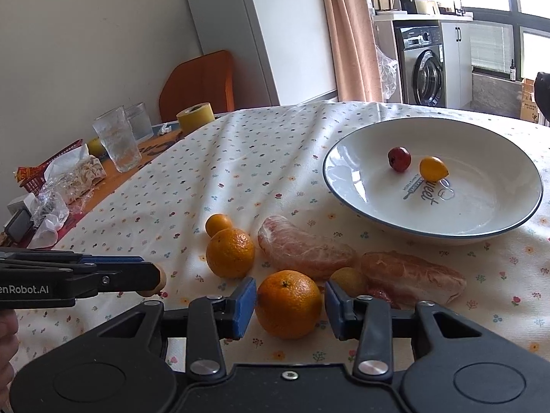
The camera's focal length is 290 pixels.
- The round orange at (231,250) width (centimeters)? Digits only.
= 4
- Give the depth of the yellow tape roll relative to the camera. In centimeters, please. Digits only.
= 57
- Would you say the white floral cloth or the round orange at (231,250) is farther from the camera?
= white floral cloth
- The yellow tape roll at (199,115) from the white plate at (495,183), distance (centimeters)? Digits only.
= 56
